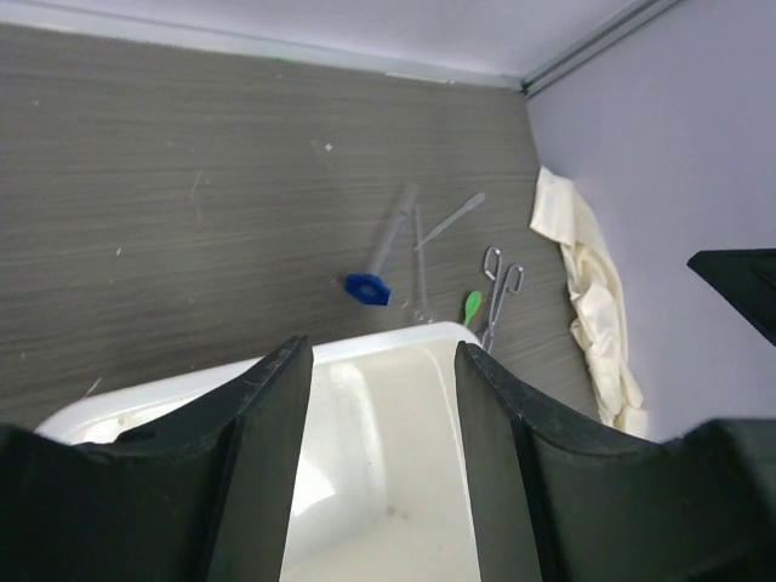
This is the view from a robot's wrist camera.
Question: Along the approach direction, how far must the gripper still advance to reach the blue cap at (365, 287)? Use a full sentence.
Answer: To be level with the blue cap at (365, 287), the gripper must still advance 261 millimeters.

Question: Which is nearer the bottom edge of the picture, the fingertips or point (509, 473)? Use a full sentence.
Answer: Point (509, 473) is nearer the bottom of the picture than the fingertips.

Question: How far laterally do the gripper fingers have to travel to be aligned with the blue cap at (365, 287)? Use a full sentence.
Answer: With respect to the gripper tips, the lateral displacement of the blue cap at (365, 287) is 25 millimeters left.

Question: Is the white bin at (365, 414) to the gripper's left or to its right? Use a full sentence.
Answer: The white bin at (365, 414) is positioned to the gripper's left.

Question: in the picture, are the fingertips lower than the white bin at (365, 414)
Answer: No.

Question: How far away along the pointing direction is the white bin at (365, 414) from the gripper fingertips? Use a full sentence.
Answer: The forward offset of the white bin at (365, 414) from the gripper's fingertips along the tool axis is 153 millimeters.

